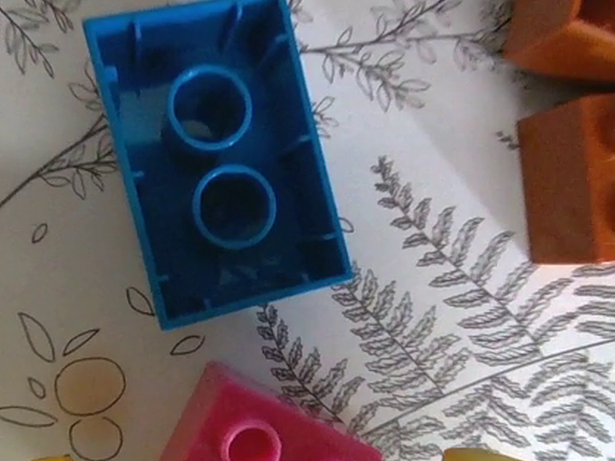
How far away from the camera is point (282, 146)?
0.103m

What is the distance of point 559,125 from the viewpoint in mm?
119

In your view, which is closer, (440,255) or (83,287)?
(83,287)

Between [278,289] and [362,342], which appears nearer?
[278,289]

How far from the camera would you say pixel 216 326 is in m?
0.109

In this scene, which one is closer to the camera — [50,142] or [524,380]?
[50,142]

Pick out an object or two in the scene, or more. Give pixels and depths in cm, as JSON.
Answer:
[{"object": "upturned blue brick", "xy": [216, 153], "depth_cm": 9.2}]

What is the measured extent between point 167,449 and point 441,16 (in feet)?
0.342

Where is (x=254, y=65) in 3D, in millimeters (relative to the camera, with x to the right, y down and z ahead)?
(-10, -30, 105)

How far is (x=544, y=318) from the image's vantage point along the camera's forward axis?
13.0 cm

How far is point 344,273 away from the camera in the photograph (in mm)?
92

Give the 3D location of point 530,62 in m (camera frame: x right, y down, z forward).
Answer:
(0.045, -0.034, 0.125)

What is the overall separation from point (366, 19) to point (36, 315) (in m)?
0.088

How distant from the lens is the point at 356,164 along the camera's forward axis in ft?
0.392

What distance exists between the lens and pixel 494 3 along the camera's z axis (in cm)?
13.1

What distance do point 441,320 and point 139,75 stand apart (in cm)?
7.8

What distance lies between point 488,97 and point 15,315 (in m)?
0.106

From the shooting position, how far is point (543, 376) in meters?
0.130
